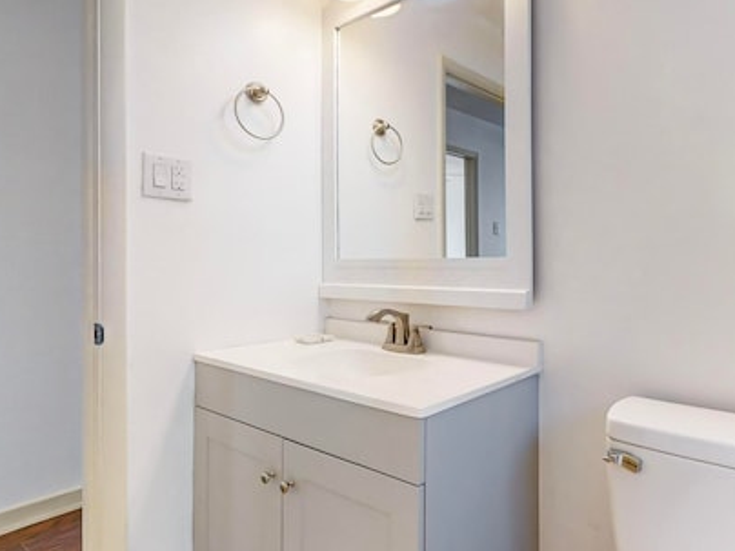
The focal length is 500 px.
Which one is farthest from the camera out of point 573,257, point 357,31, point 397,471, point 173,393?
point 357,31

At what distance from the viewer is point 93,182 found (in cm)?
139

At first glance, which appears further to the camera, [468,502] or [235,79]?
[235,79]

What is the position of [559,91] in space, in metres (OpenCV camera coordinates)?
(0.49, -0.47, 1.24)

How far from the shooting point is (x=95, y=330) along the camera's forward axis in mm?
1410

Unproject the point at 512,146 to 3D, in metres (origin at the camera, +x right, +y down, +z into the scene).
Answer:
(0.39, -0.34, 1.30)

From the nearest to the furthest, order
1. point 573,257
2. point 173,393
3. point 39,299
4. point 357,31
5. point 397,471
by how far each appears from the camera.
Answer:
point 397,471 → point 573,257 → point 173,393 → point 357,31 → point 39,299

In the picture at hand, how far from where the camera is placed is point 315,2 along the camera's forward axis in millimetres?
1775

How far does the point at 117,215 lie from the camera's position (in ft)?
4.46

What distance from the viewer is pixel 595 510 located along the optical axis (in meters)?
1.21

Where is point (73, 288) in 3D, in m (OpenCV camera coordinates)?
(-1.28, 0.05, 2.30)

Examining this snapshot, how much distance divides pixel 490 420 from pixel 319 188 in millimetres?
1032

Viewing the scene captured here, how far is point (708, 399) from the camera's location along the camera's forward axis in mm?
1042

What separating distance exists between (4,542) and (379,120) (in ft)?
7.03

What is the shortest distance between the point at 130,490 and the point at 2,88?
1.69m

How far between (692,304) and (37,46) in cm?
255

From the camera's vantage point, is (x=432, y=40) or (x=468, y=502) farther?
(x=432, y=40)

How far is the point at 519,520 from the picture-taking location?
1244 mm

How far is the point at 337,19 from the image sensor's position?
1738 mm

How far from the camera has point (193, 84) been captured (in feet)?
4.82

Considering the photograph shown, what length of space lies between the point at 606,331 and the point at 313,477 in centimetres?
77

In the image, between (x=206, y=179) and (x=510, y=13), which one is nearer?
(x=510, y=13)

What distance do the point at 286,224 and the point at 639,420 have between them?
3.93 feet
